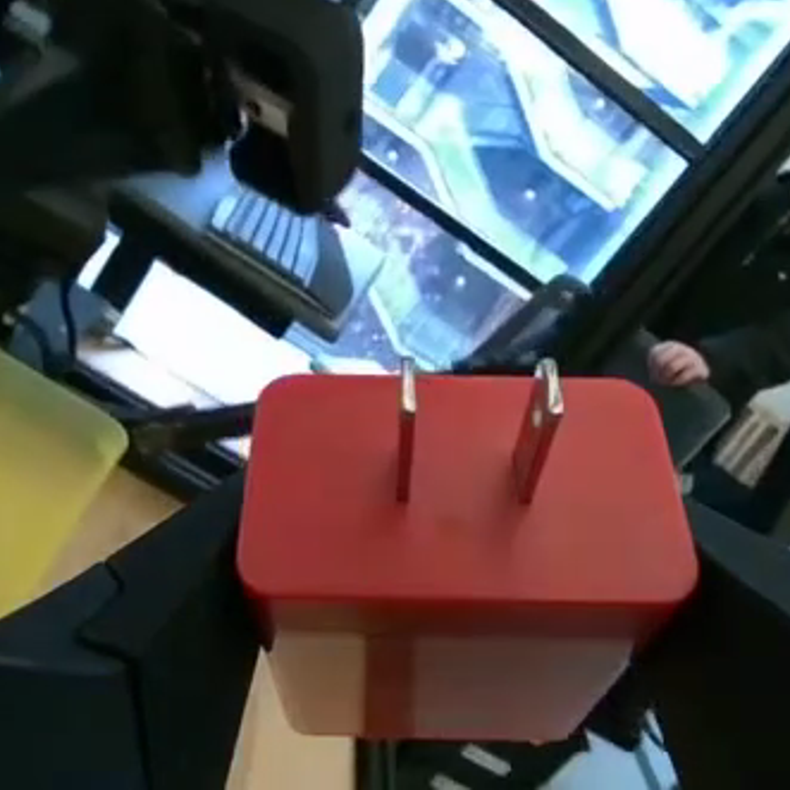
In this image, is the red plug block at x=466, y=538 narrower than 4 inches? yes
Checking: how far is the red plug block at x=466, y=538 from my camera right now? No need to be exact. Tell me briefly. 3 inches from the camera.
